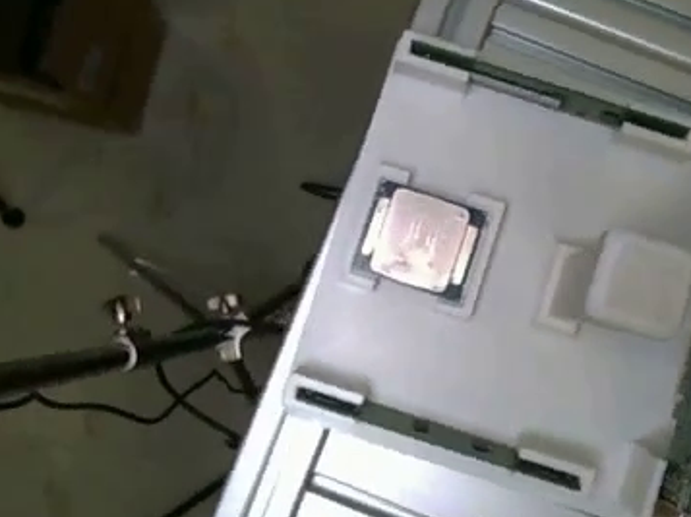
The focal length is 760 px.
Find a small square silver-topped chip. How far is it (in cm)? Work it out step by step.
Position in the image: (419, 239)
Opposite edges: (370, 223), (469, 256)
Apparent span = √((469 − 370)² + (256 − 223)²) = 104 px
Real span ≈ 4.9 cm
Depth = focal length × real span / apparent span = 760 × 4.9 / 104 = 35.8 cm
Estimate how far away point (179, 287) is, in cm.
122.2
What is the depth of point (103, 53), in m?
1.068
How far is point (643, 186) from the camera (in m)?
0.368
